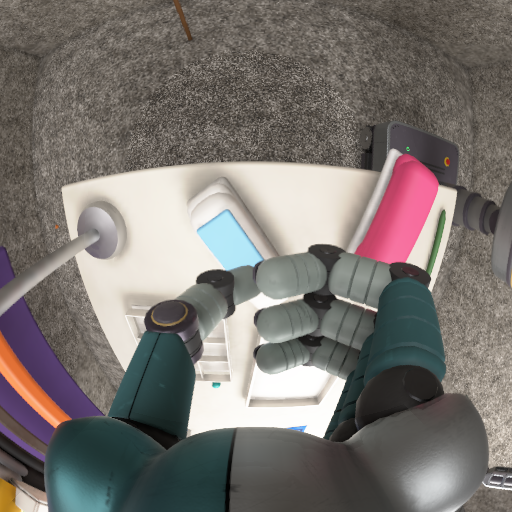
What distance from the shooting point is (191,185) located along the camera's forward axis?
0.359m

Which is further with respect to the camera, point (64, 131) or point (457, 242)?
point (457, 242)

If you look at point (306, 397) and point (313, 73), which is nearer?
point (306, 397)

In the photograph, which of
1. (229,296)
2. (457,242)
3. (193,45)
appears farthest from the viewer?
(457,242)

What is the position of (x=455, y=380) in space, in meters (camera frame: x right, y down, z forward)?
(1.680, 1.048, 1.080)

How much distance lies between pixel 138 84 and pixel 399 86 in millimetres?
1459

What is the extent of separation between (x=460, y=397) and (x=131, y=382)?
119mm

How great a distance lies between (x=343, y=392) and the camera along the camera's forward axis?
0.396 ft

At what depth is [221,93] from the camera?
85.3 centimetres

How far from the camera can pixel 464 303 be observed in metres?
1.160

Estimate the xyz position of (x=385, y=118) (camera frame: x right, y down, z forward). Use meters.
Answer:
(0.723, -0.767, 0.906)

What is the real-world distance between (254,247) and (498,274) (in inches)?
29.63

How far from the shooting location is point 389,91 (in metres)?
0.835

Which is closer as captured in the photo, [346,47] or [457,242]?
[346,47]

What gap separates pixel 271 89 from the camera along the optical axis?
854 mm

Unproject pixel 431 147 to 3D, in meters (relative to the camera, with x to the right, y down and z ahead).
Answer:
(0.834, -0.516, 0.716)

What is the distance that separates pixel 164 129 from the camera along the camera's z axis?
90.6 cm

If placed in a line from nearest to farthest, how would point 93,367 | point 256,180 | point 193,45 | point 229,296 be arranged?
point 229,296
point 256,180
point 193,45
point 93,367

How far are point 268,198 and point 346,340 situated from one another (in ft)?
0.964

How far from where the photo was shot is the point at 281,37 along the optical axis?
72.2cm

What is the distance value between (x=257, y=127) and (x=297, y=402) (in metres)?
1.166

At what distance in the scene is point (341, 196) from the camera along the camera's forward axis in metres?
0.378

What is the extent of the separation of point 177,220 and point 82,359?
6.451ft
